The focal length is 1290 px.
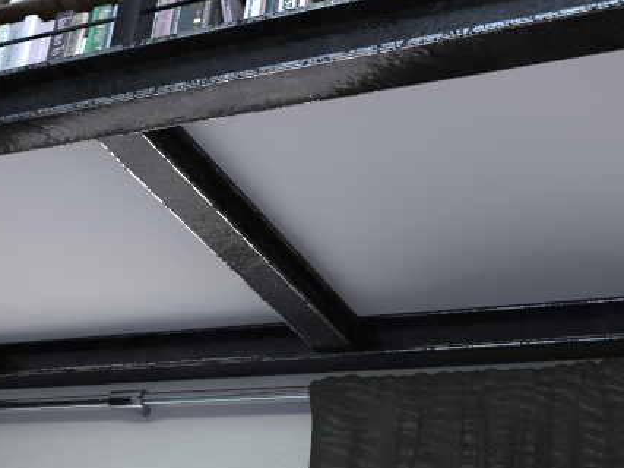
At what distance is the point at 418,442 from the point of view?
2.26 metres

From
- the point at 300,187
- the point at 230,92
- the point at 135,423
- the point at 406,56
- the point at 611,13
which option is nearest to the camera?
the point at 611,13

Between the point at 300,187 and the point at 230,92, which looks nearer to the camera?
the point at 230,92

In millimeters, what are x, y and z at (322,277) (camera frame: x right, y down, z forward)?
(17, 77, 2319)

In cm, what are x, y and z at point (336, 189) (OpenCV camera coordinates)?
(4, -7, 203)

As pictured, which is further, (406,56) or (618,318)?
(618,318)

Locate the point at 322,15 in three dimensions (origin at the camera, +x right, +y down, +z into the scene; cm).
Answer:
(1, -27, 165)

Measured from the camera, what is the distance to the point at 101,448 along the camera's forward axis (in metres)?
2.65

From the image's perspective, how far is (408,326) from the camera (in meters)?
2.43

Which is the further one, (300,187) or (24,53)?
(24,53)

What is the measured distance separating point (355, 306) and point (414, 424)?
253 mm

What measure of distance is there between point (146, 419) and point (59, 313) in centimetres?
28

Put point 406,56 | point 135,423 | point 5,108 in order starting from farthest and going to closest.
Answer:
point 135,423 → point 5,108 → point 406,56

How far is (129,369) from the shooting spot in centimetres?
263

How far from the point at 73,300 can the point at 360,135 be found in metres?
0.89

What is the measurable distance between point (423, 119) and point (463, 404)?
633 millimetres

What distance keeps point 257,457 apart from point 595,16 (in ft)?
4.21

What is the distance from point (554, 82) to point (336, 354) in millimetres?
860

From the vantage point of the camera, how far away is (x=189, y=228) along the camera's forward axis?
2061mm

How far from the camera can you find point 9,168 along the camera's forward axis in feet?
6.83

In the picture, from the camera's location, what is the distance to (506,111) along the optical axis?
5.90 ft

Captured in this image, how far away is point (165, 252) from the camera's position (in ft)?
7.54

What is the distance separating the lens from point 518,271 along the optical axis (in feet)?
7.27
